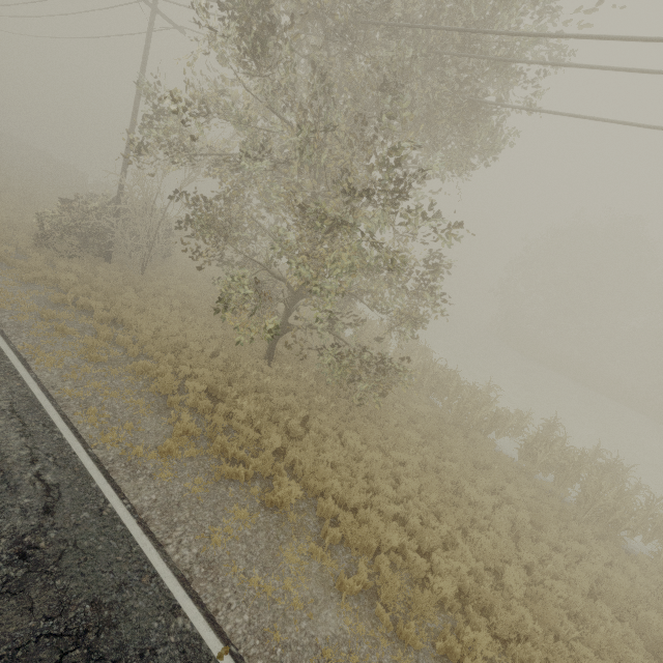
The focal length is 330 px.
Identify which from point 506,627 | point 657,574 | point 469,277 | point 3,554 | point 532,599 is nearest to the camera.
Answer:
point 3,554

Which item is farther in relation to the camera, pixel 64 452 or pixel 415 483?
pixel 415 483

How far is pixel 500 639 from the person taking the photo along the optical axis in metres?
6.97

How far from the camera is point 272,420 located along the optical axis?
35.4 ft

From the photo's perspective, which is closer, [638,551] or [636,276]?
[638,551]

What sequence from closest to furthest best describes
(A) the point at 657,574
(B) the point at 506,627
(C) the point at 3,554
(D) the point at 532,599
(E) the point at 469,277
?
1. (C) the point at 3,554
2. (B) the point at 506,627
3. (D) the point at 532,599
4. (A) the point at 657,574
5. (E) the point at 469,277

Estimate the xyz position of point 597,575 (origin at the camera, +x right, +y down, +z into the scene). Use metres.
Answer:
(7.43, 6.82, 9.27)

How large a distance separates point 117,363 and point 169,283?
8.85 meters

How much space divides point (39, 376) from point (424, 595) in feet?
35.4

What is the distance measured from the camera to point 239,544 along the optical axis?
6.74m

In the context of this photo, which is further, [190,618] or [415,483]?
[415,483]

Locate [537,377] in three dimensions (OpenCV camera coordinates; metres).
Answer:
(17.91, 4.02, 28.88)

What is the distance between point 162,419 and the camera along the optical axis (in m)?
9.10

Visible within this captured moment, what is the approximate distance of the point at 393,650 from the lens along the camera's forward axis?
235 inches

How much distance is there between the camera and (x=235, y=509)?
7422mm

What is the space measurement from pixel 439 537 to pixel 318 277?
25.0ft

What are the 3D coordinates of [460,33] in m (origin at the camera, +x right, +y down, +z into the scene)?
(3.04, -7.03, 7.82)

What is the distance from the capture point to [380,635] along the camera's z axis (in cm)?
610
